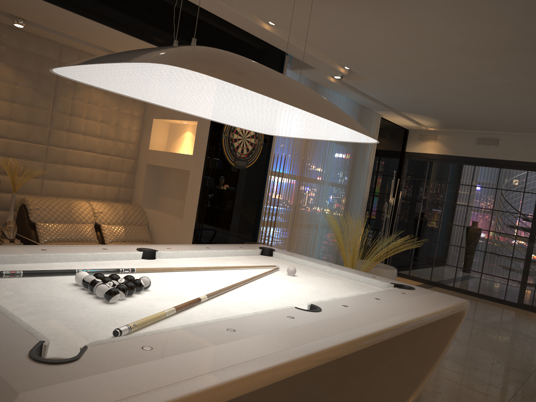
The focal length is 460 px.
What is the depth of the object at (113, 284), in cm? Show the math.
Edges: (75, 280), (149, 287)
Actual size ≈ 29.9 cm
Size in pixels = √((149 − 75)² + (287 − 280)²) = 74 px
Distance from the camera = focal length × actual size / size in pixels = 460 × 29.9 / 74 = 185.9 cm
